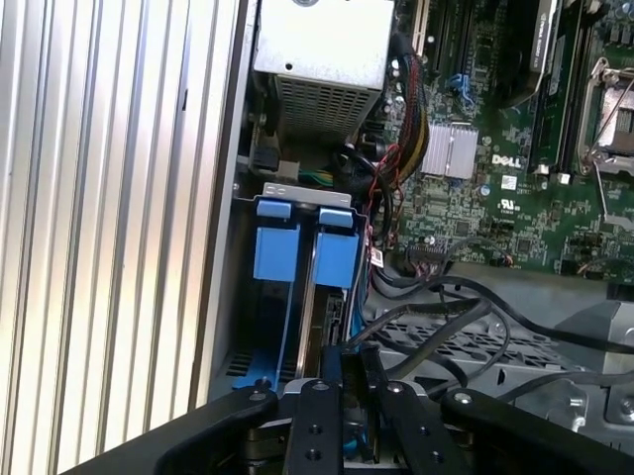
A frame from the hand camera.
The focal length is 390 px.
The spot at x=179, y=247 has a depth from the camera of 337 mm.
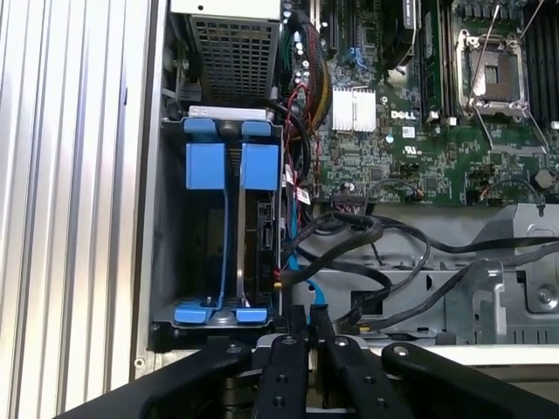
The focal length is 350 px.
The spot at x=226, y=142 has a depth from the camera of 207 mm.
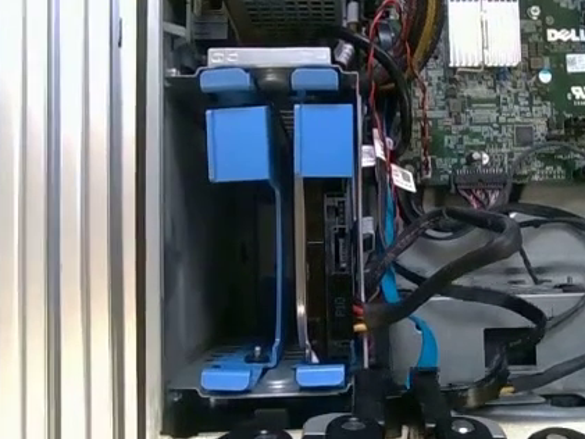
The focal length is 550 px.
The spot at x=318, y=381 has a depth from the camera of 184 mm.
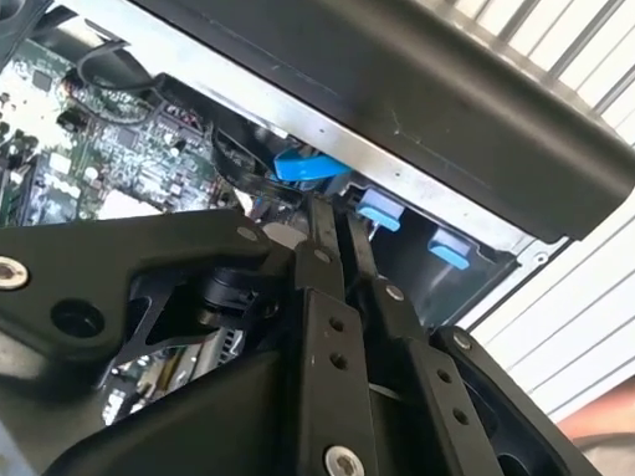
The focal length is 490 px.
The spot at x=441, y=453 has a depth from the camera of 76 mm.
